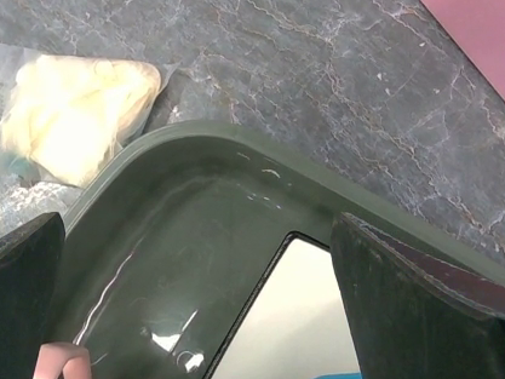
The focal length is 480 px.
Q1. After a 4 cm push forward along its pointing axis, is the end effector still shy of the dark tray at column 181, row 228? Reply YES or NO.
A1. YES

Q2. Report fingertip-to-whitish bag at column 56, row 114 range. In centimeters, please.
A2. The gap is 17.0 cm.

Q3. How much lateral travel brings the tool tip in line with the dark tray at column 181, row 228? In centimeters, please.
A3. Probably 1.0 cm to the left.

